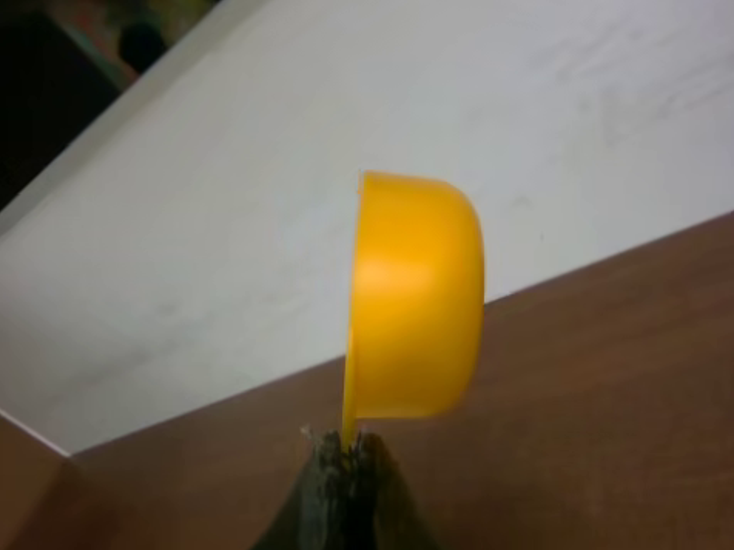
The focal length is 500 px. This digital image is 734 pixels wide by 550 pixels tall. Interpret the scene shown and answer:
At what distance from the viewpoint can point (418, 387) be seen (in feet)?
0.321

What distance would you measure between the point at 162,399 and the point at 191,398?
0.056 metres

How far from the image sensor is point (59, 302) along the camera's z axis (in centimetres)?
69.0

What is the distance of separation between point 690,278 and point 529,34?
24.2 cm

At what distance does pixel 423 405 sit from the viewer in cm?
10.1

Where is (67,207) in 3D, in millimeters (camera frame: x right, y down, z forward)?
(-357, -81, 585)

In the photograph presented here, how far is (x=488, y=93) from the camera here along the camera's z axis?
0.429 m

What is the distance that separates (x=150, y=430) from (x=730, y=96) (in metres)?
0.871

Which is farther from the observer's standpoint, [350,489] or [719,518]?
[719,518]

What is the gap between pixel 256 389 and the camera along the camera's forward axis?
0.717 meters

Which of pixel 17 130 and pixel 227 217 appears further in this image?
pixel 17 130

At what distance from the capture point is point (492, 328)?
522 millimetres

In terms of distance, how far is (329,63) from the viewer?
437 millimetres

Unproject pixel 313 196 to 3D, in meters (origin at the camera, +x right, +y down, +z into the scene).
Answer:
(-0.055, -0.081, 0.517)

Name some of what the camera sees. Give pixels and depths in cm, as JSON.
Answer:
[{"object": "yellow scoop", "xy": [415, 298], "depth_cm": 9.3}]

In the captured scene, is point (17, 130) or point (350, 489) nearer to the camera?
point (350, 489)

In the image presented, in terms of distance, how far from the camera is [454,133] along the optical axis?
0.454m

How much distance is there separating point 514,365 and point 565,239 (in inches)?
5.37
